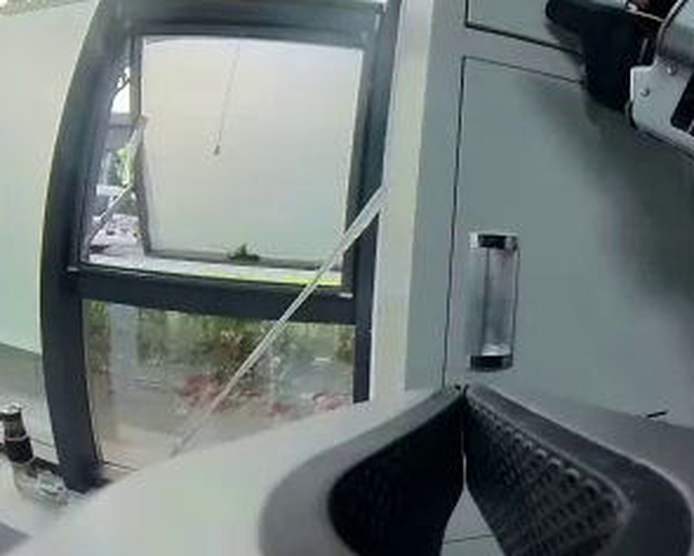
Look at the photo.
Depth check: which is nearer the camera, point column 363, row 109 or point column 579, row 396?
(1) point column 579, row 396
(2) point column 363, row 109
(1)
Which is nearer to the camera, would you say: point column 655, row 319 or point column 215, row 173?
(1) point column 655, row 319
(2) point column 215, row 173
(1)
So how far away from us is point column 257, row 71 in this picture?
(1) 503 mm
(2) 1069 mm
(2)
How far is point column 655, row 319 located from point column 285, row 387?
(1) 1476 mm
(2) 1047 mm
(1)
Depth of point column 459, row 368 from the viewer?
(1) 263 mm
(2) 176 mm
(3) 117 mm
(1)
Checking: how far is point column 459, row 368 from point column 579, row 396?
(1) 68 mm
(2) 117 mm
(2)
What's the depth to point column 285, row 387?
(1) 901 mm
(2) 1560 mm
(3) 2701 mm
(2)
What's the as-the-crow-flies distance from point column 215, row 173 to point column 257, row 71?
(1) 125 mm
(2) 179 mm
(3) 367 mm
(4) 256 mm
(3)
